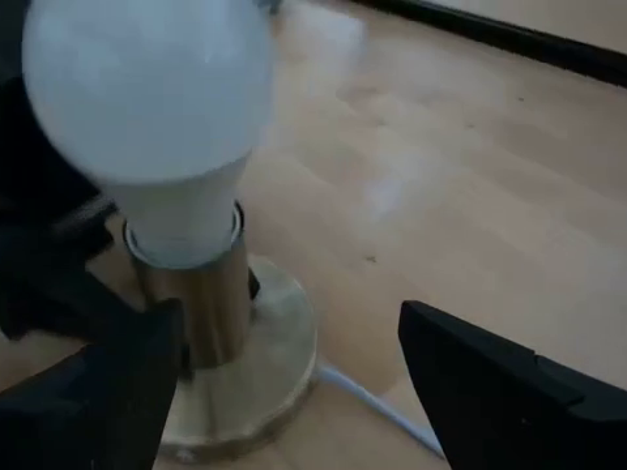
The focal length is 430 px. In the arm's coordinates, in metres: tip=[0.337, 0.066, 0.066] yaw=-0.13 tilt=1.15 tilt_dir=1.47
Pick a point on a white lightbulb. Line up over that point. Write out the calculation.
White lightbulb: at (149, 69)
Spot straight below the gripper: (296, 433)
Gap right in the image ≈ -0.028 m
Gap up in the image ≈ 0.019 m
Image right, in the arm's axes = (cos(yaw), sin(yaw)) = (cos(-0.13), sin(-0.13)) = (0.992, -0.130)
Image up, in the arm's axes = (-sin(yaw), cos(yaw)) = (0.130, 0.992)
Move = gap right × image right + gap up × image up = -0.028 × (0.992, -0.130) + 0.019 × (0.130, 0.992) = (-0.025, 0.022) m
New position = tip + move = (0.337, 0.066) + (-0.025, 0.022) = (0.312, 0.088) m
Distance to move = √((-0.025)² + 0.022²) = 0.033 m
Already lined up (within 0.02 m)? 0.033 ≥ 0.02, so no
